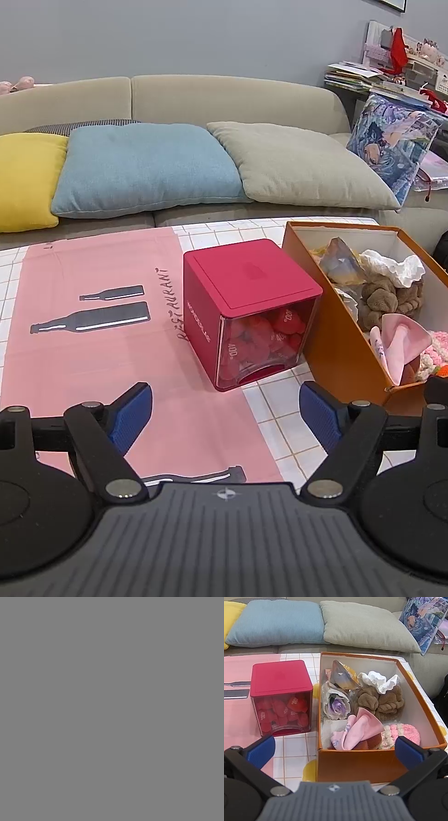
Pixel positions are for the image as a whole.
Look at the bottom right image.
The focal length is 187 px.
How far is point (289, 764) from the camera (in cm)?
33.7
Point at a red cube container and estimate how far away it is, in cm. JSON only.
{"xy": [281, 697], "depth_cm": 33.8}
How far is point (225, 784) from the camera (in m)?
0.051
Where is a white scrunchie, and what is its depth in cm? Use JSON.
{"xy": [378, 679], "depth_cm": 39.0}
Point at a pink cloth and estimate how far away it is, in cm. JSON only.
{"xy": [358, 729], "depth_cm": 31.8}
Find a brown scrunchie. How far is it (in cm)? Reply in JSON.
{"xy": [379, 700], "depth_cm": 40.4}
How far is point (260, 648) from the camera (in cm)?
72.1
